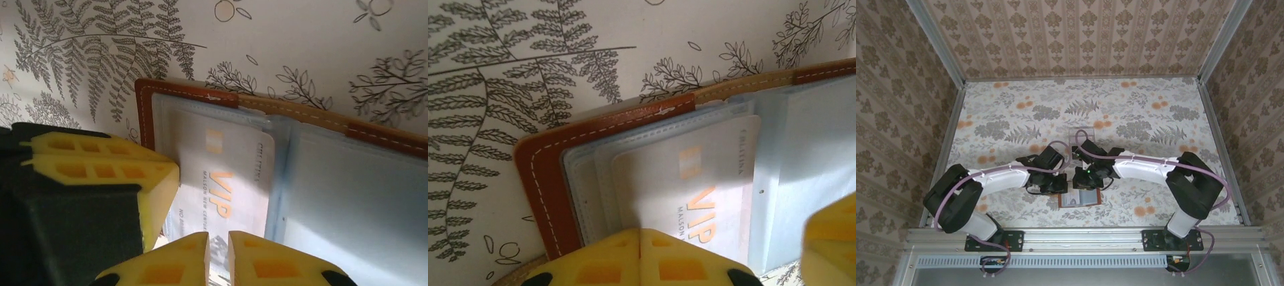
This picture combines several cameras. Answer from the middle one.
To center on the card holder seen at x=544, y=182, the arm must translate left.
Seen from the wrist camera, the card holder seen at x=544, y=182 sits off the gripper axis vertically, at 3 centimeters up.
